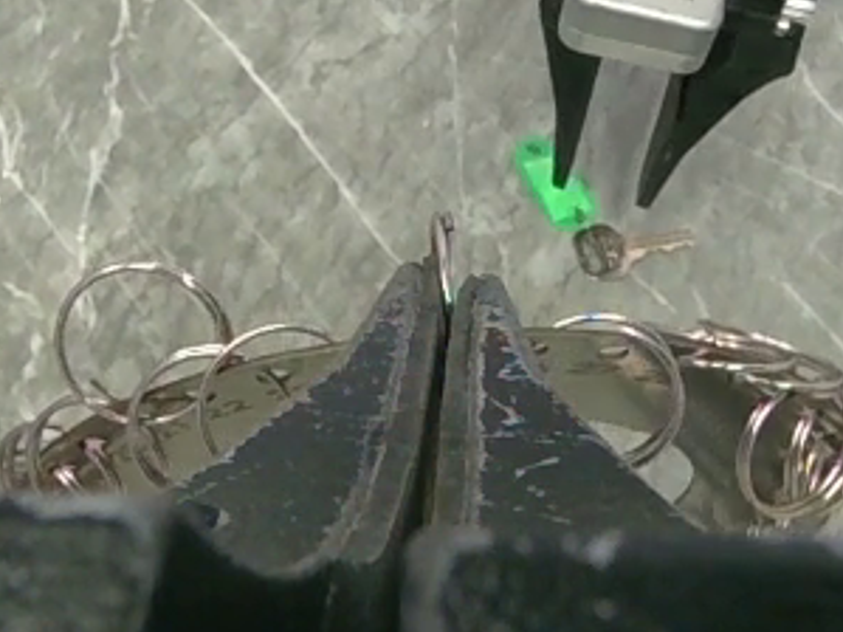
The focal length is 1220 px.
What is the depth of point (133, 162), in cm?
49.0
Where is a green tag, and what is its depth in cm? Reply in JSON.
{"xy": [565, 201], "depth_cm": 50.6}
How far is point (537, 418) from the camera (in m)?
0.096
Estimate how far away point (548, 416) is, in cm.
9.7
